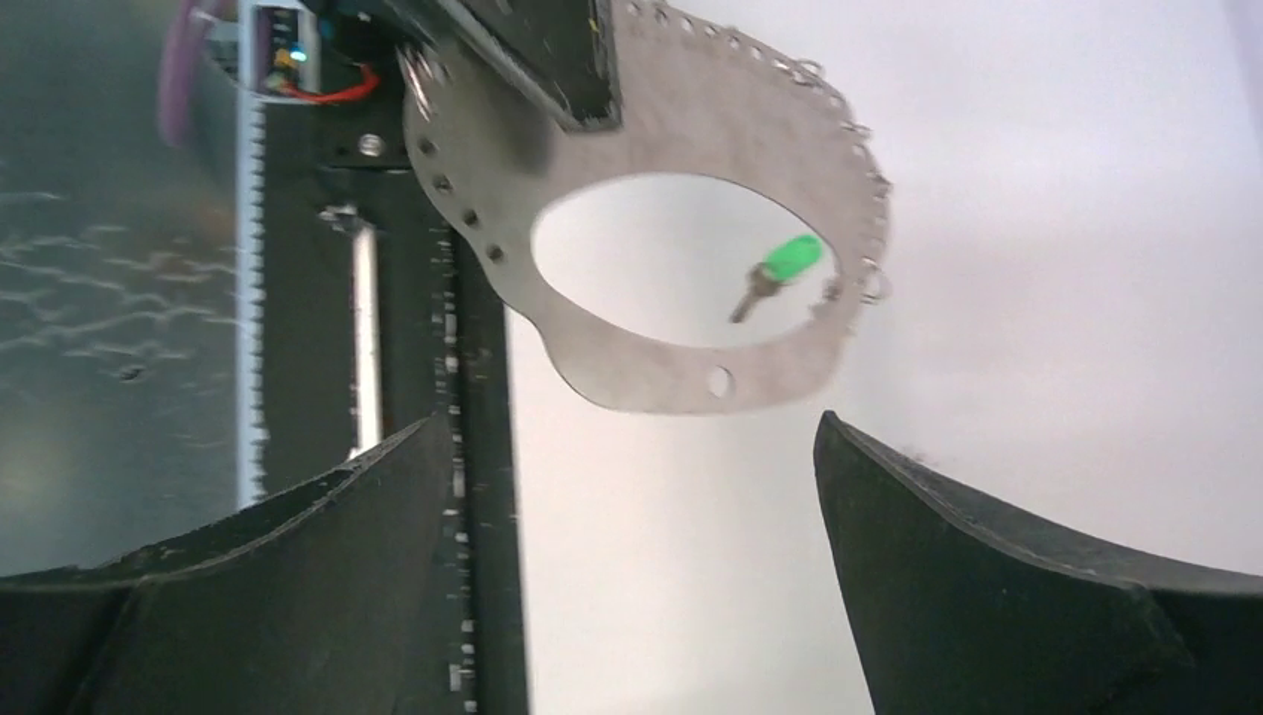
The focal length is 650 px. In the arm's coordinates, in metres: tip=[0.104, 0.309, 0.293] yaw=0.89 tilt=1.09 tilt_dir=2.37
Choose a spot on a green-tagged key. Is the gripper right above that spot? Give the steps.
Green-tagged key: pixel (800, 252)
Spot straight below the gripper: (556, 464)
Error right in the image ≈ 0.176 m
Error up in the image ≈ 0.157 m
Image right, in the arm's axes = (cos(yaw), sin(yaw)) = (cos(0.89), sin(0.89)) = (0.629, 0.777)
Image up, in the arm's axes = (-sin(yaw), cos(yaw)) = (-0.777, 0.629)
Move = error right × image right + error up × image up = 0.176 × (0.629, 0.777) + 0.157 × (-0.777, 0.629) = (-0.011, 0.236) m
Target = tip + move = (0.104, 0.309) + (-0.011, 0.236) = (0.093, 0.545) m
Length of the move = √((-0.011)² + 0.236²) = 0.236 m
Lined up (within 0.02 m)? 0.236 ≥ 0.02, so no
